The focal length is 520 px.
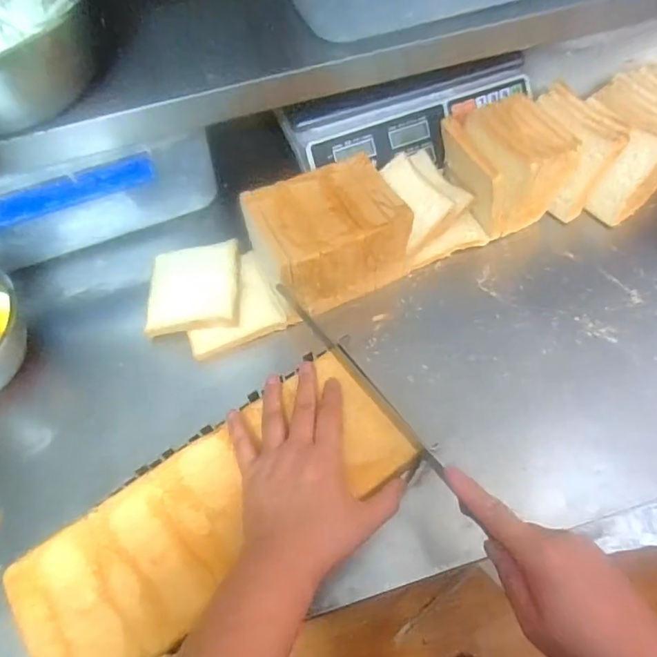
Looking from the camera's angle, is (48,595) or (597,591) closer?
(597,591)

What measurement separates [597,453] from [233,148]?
588 mm

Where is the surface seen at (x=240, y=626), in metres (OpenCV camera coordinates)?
(-0.051, 0.172, 0.299)

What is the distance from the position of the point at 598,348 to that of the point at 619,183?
211mm

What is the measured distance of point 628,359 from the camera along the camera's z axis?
57.4 cm

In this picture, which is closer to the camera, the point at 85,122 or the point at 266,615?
the point at 266,615

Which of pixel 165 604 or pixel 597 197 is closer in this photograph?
pixel 165 604

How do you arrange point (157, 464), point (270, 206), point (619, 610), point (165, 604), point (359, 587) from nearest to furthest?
point (619, 610) < point (165, 604) < point (157, 464) < point (359, 587) < point (270, 206)

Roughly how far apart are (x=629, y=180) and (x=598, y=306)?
16.2 centimetres

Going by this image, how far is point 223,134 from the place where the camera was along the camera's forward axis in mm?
700

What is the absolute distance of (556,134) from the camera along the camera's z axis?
0.606 meters

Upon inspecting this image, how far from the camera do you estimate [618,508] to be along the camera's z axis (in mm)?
495

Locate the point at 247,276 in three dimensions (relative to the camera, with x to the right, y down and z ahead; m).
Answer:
(-0.099, -0.064, 0.631)

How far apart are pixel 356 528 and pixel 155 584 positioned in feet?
0.506

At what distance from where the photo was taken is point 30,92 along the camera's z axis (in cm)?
48.8

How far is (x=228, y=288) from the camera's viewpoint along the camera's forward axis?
0.615 metres

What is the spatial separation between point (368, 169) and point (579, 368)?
322 millimetres

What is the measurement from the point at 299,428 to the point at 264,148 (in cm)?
49.0

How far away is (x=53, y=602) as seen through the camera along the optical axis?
1.226ft

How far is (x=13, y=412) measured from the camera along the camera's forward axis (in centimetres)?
58.0

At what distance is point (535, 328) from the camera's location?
1.969 feet

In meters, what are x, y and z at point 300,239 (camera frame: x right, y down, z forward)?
(-0.029, -0.093, 0.541)

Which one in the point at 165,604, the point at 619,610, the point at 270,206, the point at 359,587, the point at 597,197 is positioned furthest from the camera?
the point at 597,197
